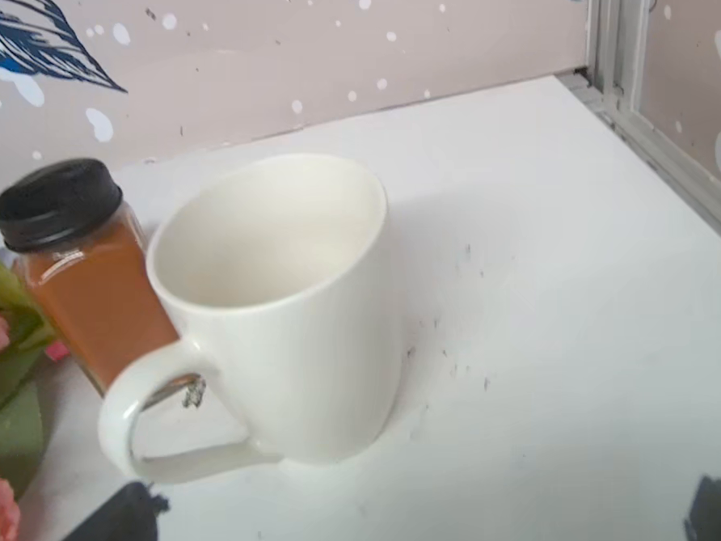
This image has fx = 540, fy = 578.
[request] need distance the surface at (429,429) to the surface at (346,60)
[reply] 13.1 inches
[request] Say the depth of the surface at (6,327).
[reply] Maybe 10.4 inches.
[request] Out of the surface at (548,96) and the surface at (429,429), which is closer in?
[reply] The surface at (429,429), it seems.
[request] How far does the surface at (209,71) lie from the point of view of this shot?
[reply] About 18.4 inches.
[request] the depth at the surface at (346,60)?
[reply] Roughly 18.6 inches from the viewpoint.
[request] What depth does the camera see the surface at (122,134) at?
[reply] Its depth is about 19.3 inches.
